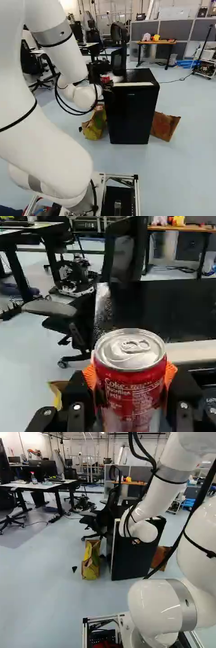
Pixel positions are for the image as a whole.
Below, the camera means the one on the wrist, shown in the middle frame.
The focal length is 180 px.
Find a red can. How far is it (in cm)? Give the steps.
Location: (131, 404)
Edge pixels: (101, 390), (162, 390)
Size in the image = 162 - 101 = 61 px
Actual size: about 4.7 cm
Depth = focal length * actual size / size in the image = 180 * 4.7 / 61 = 13.9 cm
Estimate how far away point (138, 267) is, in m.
0.841
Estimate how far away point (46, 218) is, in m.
2.356
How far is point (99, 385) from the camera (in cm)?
14.2
